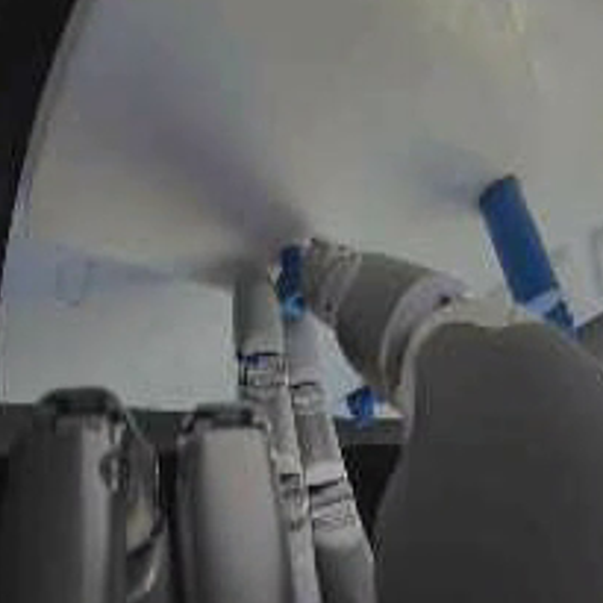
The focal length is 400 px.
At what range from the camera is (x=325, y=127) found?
10.5 centimetres

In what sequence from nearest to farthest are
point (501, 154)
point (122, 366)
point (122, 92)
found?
point (122, 92), point (501, 154), point (122, 366)

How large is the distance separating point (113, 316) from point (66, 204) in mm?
52

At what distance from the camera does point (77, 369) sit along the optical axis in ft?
0.557

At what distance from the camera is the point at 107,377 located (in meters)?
0.184

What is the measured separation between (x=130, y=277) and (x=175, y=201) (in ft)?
0.112

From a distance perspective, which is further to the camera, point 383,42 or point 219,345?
point 219,345

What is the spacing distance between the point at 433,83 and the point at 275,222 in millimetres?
57

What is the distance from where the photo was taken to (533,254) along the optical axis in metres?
0.108

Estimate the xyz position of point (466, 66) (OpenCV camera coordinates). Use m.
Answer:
(0.041, -0.053, 0.097)

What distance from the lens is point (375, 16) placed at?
86 mm

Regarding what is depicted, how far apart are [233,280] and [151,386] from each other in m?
0.086

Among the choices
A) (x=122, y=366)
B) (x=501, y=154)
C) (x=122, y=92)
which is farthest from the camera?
(x=122, y=366)

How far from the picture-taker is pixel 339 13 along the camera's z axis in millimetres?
84

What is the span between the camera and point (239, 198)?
11.7cm

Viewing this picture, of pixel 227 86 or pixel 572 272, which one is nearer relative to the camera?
pixel 227 86

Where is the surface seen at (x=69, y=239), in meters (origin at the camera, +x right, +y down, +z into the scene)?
(-0.070, -0.017, 0.113)

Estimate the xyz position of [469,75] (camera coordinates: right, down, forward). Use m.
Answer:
(0.042, -0.052, 0.099)

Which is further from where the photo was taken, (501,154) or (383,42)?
(501,154)

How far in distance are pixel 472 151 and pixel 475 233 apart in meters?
0.042

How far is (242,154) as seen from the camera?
106 millimetres

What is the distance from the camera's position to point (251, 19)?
3.17 inches
